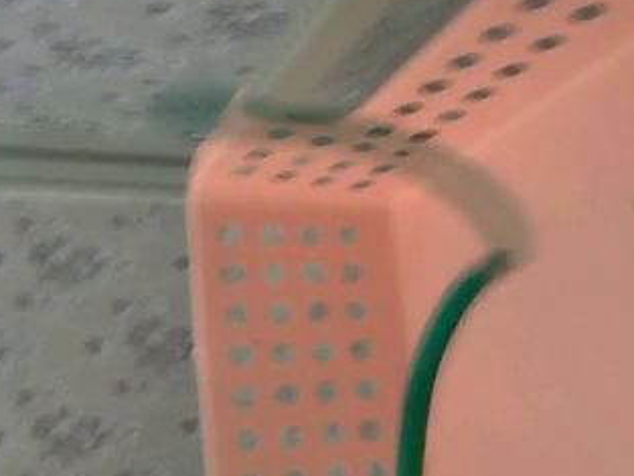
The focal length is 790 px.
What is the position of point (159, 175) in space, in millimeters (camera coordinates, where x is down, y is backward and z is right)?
(-44, -555, -112)

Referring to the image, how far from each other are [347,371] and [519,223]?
3.36 inches

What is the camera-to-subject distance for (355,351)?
0.29 meters

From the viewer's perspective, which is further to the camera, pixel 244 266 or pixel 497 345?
pixel 244 266

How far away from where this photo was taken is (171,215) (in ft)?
1.88

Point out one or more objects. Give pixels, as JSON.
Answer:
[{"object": "green cable", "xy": [422, 395]}]

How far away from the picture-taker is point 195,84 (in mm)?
457

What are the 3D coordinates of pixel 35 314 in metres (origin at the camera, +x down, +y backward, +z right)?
(0.052, -0.517, -0.188)

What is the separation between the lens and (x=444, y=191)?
285mm

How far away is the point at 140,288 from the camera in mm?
552

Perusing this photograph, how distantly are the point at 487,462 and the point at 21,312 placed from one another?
0.36 meters

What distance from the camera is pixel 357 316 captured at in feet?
0.98

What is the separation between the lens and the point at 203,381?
0.27 metres

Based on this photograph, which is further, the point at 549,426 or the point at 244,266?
the point at 244,266

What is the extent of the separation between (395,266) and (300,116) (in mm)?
87

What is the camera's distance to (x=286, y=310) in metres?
0.29

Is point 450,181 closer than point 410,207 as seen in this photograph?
Yes

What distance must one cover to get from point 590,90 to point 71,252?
15.74 inches
